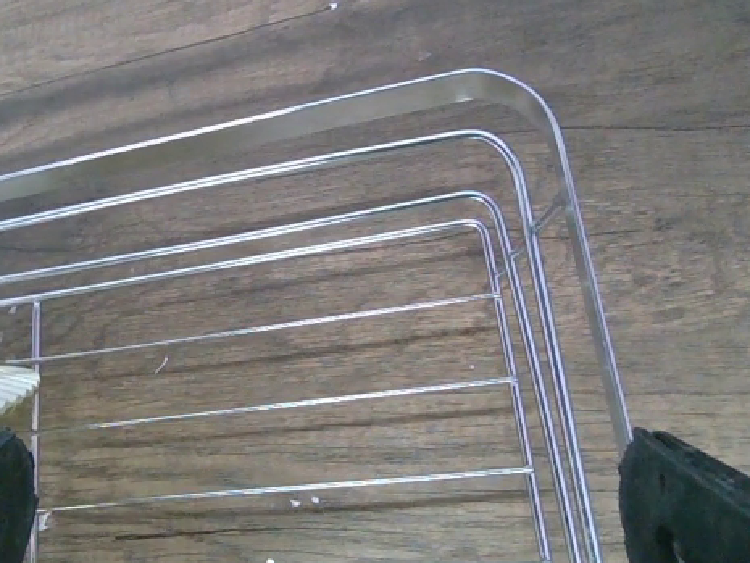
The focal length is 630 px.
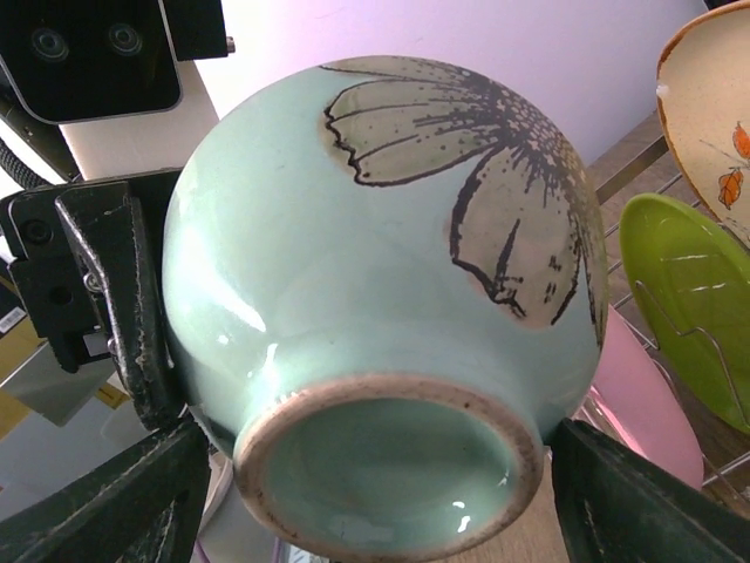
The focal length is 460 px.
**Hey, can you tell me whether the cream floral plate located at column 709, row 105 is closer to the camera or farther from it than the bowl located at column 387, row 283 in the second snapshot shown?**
Farther.

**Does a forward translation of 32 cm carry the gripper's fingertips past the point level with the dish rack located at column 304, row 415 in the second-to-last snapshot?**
Yep.

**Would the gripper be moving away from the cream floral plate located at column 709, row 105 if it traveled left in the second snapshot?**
Yep.

